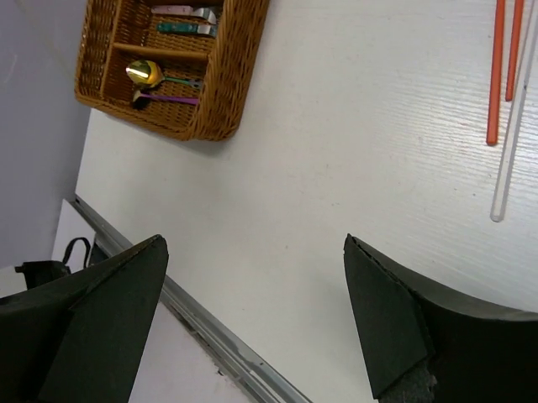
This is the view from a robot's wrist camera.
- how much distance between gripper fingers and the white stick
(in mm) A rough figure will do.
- about 208 mm
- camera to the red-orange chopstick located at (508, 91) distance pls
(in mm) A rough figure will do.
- about 241 mm
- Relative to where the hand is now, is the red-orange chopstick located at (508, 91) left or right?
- right
